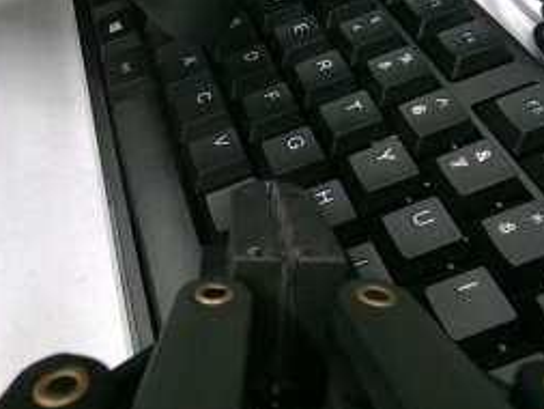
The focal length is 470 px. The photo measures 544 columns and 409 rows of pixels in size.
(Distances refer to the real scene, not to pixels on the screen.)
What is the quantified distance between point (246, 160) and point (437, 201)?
50mm

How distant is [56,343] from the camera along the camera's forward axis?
0.419ft

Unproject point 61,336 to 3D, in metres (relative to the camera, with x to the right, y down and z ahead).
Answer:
(-0.060, 0.038, 0.128)

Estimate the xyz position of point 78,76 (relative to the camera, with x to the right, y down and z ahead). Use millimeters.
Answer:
(-79, -52, 181)

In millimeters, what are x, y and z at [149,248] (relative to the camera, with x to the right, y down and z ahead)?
(-33, 12, 122)

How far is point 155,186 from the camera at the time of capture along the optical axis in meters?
0.131

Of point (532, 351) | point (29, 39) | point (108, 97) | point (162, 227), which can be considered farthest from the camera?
point (29, 39)

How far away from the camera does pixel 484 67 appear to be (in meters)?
0.137

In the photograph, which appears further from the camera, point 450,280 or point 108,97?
point 108,97

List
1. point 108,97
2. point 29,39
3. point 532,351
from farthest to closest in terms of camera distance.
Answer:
1. point 29,39
2. point 108,97
3. point 532,351

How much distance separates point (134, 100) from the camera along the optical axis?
14.8 centimetres

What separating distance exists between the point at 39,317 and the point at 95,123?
0.210ft

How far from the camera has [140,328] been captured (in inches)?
4.43

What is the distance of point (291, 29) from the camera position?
15.2 cm

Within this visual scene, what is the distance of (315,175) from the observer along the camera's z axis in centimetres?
12.5

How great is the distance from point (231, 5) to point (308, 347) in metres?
0.074

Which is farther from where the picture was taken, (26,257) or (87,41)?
(87,41)

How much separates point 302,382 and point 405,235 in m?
0.047

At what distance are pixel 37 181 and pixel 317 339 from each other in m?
0.124

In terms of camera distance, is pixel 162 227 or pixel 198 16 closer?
pixel 198 16

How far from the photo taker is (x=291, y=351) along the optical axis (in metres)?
0.076

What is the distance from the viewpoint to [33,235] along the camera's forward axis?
14.6 centimetres

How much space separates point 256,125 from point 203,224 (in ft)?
0.108
